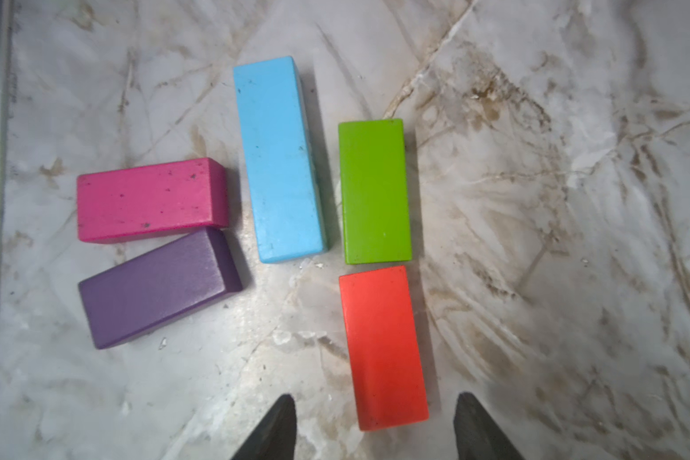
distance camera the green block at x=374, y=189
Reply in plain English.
In camera coordinates, the green block at x=374, y=189 has a depth of 5.2 inches.
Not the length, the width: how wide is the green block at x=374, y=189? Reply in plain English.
The true width of the green block at x=374, y=189 is 1.2 inches.
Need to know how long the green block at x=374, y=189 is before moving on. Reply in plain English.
The length of the green block at x=374, y=189 is about 2.3 inches.
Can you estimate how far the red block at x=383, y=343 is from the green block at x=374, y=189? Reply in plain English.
The distance separating the green block at x=374, y=189 and the red block at x=383, y=343 is roughly 2.4 inches.
